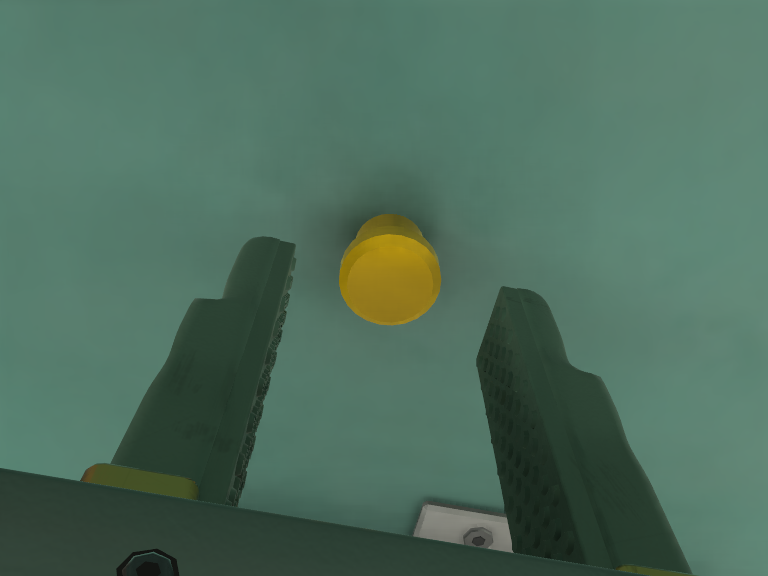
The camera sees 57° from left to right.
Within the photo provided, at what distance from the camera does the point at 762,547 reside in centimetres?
23.5

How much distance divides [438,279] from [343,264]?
2.2 cm

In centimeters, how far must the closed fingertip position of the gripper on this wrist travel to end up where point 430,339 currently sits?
4.7

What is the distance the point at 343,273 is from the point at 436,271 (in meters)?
0.022

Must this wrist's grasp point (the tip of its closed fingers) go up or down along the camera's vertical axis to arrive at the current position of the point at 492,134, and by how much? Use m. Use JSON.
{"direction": "up", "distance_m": 0.040}

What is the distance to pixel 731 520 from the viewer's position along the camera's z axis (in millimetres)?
229

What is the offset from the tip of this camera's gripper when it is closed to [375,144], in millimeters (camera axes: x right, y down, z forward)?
(-3, -38, 19)

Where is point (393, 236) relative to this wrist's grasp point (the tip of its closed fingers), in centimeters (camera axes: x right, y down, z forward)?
(0.1, -1.5, 0.8)

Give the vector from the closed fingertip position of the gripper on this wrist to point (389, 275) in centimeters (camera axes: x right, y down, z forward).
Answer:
(0.0, -0.6, 1.0)

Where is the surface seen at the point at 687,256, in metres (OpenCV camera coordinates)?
(0.079, -0.008, 0.185)

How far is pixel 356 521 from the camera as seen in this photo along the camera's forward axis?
229 mm

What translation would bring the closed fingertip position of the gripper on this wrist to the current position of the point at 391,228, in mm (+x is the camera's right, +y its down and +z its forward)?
(0, -17, 11)

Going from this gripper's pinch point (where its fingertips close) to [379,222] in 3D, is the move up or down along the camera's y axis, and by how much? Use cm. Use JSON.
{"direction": "up", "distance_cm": 2.0}

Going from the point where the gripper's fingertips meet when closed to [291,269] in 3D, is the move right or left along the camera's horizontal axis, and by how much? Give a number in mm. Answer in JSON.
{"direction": "left", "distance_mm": 20}

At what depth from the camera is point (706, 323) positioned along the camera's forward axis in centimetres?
19.5

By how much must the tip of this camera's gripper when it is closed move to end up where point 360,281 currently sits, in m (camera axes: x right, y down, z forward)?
(-0.007, -0.005, 0.011)

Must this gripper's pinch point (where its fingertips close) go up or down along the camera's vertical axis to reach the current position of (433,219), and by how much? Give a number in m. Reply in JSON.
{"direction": "up", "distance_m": 0.021}

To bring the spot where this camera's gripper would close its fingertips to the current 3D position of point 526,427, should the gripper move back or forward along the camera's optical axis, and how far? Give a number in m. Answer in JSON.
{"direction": "back", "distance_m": 0.036}

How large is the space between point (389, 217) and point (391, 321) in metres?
0.027

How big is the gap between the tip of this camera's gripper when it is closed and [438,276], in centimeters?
1.8
